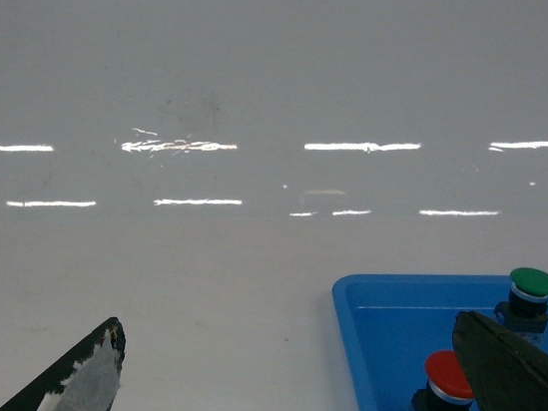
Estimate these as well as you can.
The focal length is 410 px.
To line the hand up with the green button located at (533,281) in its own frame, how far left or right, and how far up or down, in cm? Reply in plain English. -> The sideways and vertical offset from the gripper's axis to the green button located at (533,281) is 23.1 cm right and 14.1 cm down.
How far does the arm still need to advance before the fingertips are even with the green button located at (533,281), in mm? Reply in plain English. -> The remaining forward travel before the fingers are even with the green button located at (533,281) is 206 mm.
